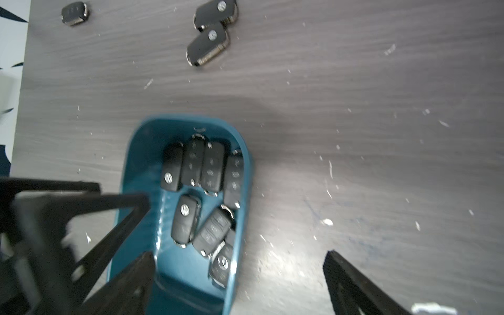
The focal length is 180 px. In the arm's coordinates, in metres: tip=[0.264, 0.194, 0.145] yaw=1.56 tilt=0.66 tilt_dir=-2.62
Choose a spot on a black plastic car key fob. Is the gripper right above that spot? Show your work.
Black plastic car key fob: pixel (218, 11)
Going straight down, the gripper lands at: (285, 212)
Gap right in the picture ≈ -0.086 m
Gap up in the picture ≈ 0.258 m
Picture right, in the arm's axes = (cos(yaw), sin(yaw)) = (cos(1.56), sin(1.56)) = (0.011, 1.000)
Picture up, in the arm's axes = (-sin(yaw), cos(yaw)) = (-1.000, 0.011)
Move = gap right × picture right + gap up × picture up = -0.086 × (0.011, 1.000) + 0.258 × (-1.000, 0.011) = (-0.259, -0.083) m
Target = tip + move = (0.264, 0.194) + (-0.259, -0.083) = (0.005, 0.111) m
Length of the move = √((-0.259)² + (-0.083)²) = 0.272 m
Lined up (within 0.02 m)? 0.272 ≥ 0.02, so no
